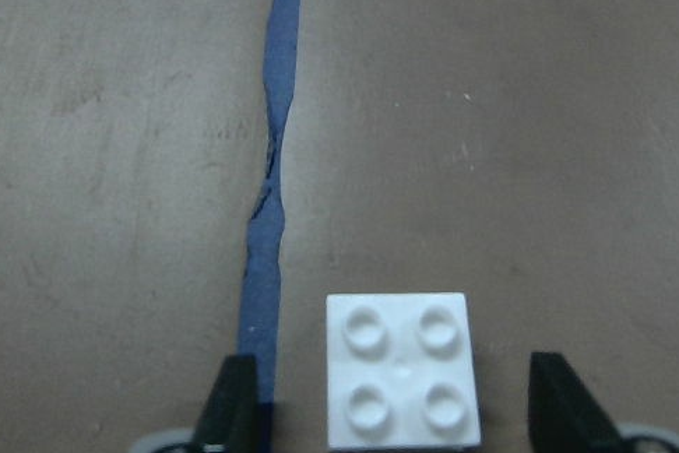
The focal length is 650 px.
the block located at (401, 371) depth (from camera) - 0.138 meters
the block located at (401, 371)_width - 0.031 meters
